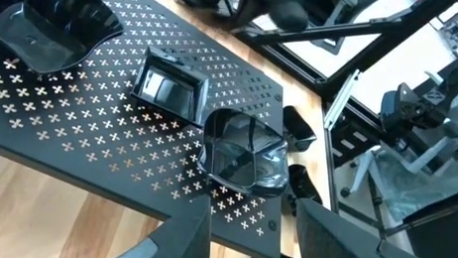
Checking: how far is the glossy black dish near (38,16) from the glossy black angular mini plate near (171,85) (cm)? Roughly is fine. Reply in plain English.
They're about 11 centimetres apart.
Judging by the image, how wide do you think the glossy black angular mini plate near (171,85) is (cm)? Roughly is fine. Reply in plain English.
Looks like 6 centimetres.
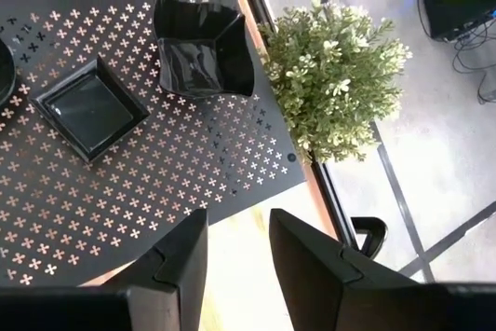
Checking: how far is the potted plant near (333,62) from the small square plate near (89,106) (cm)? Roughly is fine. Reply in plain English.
They're about 24 centimetres apart.
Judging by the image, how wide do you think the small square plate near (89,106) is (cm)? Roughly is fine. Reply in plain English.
Looks like 6 centimetres.
